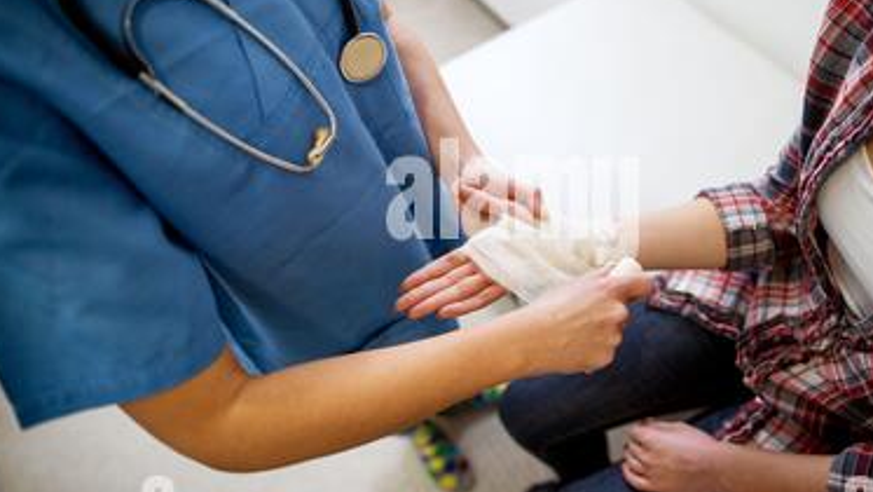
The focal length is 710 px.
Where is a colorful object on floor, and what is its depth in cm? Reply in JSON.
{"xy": [443, 458], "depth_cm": 128.8}
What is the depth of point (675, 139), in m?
1.051
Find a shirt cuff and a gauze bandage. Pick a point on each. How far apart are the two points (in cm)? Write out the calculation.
Shirt cuff: at (743, 226), depth ≈ 85.6 cm
Gauze bandage: at (548, 254), depth ≈ 79.8 cm
Offset in the image plane ≈ 24.0 cm
Depth offset = 85.6 - 79.8 = 5.8 cm
Distance = √(offset in the image plane² + depth offset²) = √(24.0² + 5.8²) = 24.7 cm
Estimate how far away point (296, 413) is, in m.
0.653
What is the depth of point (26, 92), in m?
0.517
